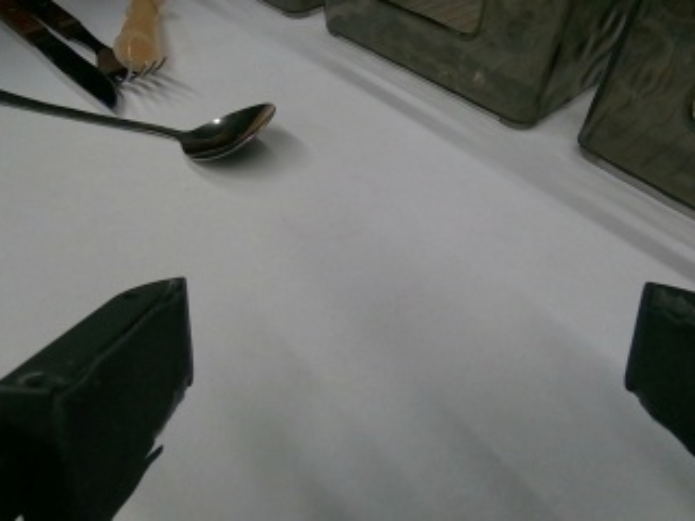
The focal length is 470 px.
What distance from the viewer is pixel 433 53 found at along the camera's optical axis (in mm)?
231

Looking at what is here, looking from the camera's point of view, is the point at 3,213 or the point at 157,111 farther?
the point at 157,111

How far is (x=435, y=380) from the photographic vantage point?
0.452 feet

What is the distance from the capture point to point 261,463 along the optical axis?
0.409ft

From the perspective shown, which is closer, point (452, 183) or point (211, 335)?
point (211, 335)

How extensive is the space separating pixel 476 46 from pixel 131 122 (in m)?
0.165

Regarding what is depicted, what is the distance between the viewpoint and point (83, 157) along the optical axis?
0.214 meters

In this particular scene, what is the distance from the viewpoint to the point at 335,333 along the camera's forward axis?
15.0 centimetres

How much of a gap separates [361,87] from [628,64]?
0.405 ft

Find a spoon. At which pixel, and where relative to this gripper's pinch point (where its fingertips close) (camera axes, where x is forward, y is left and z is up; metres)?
[194,133], offset (0.100, 0.080, 0.063)

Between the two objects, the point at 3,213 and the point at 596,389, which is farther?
the point at 3,213

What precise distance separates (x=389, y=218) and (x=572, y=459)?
0.332ft

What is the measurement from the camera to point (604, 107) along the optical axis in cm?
18.5

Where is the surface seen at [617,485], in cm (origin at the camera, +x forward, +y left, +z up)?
(11.7, -6.9, -5.7)

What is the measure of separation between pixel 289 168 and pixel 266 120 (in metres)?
0.022

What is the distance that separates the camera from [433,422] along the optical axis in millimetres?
130

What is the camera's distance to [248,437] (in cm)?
12.9

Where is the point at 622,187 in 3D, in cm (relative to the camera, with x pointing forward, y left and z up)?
(18.9, -11.3, 3.0)
